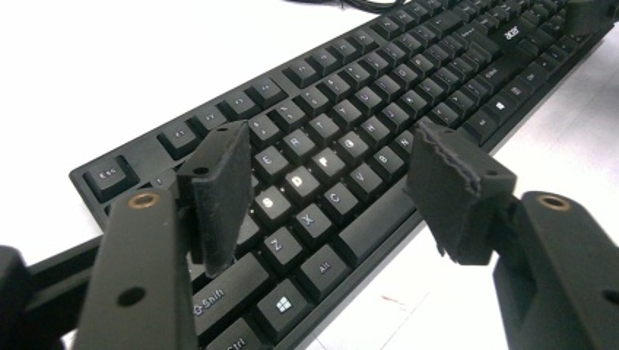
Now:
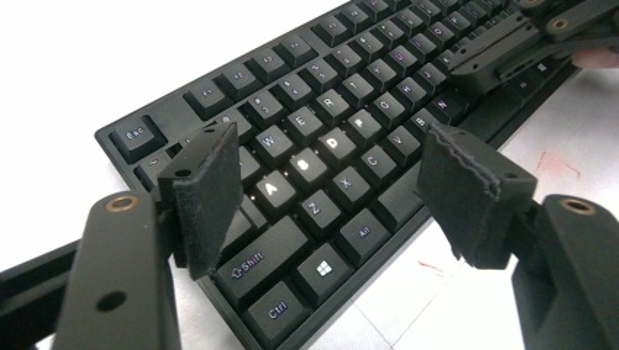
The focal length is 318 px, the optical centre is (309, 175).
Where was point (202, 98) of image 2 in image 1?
[174, 139]
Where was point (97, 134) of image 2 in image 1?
[71, 175]
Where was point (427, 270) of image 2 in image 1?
[389, 304]
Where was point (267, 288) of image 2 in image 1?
[226, 325]
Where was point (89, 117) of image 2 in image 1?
[67, 156]
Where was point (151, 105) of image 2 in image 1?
[125, 146]
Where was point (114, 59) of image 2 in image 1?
[96, 100]
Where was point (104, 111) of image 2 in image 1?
[82, 150]
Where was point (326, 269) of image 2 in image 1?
[285, 304]
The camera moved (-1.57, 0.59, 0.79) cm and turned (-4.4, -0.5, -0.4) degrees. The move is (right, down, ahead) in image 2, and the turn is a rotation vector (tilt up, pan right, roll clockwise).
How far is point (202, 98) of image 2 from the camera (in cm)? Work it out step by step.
Match in image 1: (174, 139)
Lens distortion: small
Corrected for the turn = (174, 139) rotated by (4.4, 0.5, 0.4) degrees = (176, 113)
Parallax in x = 176 - 202 = -26 px
Pixels from centre = 176 - 309 = -133 px
Depth = (focal length × move right - pixels from centre × move ahead) / parallax = (318 × (-1.57) - (-133) × 0.79) / (-26) = (-499.26 - (-105.07)) / (-26) = -394.19 / (-26) = 15.2 cm
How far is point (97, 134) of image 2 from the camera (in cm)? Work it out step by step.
Match in image 1: (71, 175)
Lens distortion: small
Corrected for the turn = (71, 175) rotated by (4.4, 0.5, 0.4) degrees = (75, 149)
Parallax in x = 75 - 97 = -22 px
Pixels from centre = 75 - 309 = -234 px
Depth = (focal length × move right - pixels from centre × move ahead) / parallax = (318 × (-1.57) - (-234) × 0.79) / (-22) = (-499.26 - (-184.86)) / (-22) = -314.4 / (-22) = 14.3 cm
